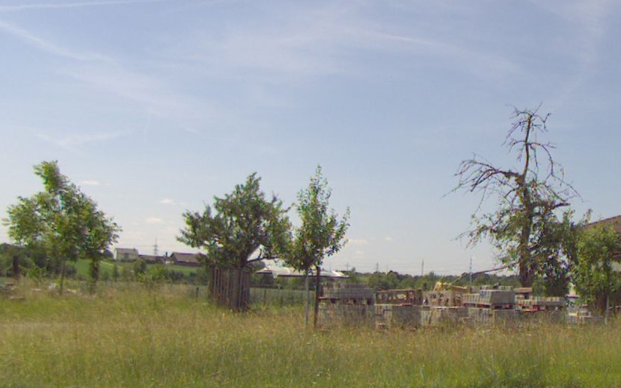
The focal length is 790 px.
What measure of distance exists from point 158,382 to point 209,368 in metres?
0.57

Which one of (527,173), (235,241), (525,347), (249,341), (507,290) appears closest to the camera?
(525,347)

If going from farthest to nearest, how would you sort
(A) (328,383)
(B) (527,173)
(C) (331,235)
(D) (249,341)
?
(B) (527,173), (C) (331,235), (D) (249,341), (A) (328,383)

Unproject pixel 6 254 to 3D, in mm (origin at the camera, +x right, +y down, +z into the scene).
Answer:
(-10946, 2162, 29707)

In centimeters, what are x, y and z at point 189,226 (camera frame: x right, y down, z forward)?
(-443, 118, 2990)

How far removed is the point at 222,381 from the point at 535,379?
4.25 metres

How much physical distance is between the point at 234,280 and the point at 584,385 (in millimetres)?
19335

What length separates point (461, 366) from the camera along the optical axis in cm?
988

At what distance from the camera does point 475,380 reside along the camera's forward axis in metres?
9.87

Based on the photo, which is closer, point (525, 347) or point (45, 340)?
point (525, 347)

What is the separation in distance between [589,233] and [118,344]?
14407 mm

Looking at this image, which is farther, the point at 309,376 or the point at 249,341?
the point at 249,341

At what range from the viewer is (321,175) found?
56.6 ft

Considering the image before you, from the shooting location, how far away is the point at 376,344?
11.0 metres

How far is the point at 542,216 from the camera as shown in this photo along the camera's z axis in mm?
26276

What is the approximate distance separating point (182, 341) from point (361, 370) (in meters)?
2.69

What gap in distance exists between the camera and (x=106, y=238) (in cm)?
3390

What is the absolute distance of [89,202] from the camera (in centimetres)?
3210

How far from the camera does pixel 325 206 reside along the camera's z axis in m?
17.0

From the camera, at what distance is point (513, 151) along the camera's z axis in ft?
84.2

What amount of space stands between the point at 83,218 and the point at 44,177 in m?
2.54

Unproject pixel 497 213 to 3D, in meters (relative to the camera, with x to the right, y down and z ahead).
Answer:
(6.26, 0.59, 26.37)

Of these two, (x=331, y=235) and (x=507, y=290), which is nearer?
(x=331, y=235)
